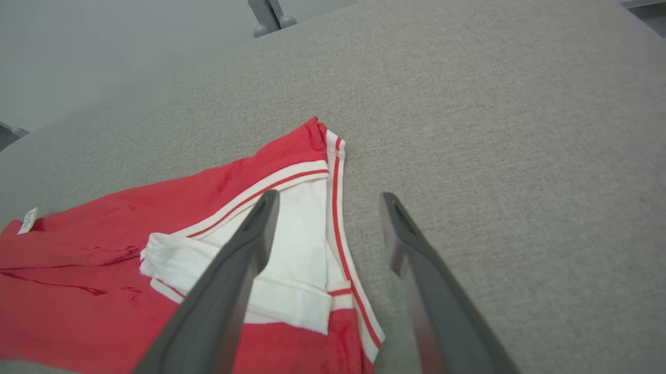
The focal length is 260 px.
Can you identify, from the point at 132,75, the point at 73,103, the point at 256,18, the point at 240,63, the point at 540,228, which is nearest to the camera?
the point at 540,228

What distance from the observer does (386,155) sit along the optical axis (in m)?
0.202

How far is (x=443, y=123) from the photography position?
20.2cm

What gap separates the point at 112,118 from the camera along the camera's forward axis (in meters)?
0.359

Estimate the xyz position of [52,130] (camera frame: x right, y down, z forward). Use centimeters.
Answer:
(-48.9, -9.4, 42.2)

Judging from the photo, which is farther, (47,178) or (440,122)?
(47,178)

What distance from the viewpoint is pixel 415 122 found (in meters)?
0.209

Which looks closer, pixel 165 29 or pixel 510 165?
pixel 510 165

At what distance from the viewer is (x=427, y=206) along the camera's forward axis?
17.8cm

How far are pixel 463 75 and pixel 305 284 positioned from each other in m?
0.215

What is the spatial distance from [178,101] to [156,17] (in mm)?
421

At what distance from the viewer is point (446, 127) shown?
0.657ft

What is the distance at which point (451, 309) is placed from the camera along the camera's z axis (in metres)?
0.061

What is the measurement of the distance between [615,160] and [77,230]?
454 millimetres

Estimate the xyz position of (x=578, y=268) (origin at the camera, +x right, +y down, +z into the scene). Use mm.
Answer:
(145, 49, 142)

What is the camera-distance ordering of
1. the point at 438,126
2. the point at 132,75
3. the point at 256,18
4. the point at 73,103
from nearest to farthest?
the point at 438,126, the point at 256,18, the point at 132,75, the point at 73,103

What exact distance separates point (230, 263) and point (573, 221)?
0.643ft

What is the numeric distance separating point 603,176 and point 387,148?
0.142 meters

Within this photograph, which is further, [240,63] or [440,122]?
[240,63]

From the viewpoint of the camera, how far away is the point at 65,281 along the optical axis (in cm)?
22.4

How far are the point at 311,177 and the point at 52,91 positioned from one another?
998 mm

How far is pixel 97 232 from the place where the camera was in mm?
237

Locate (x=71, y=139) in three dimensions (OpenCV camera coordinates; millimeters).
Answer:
(-397, -69, 372)
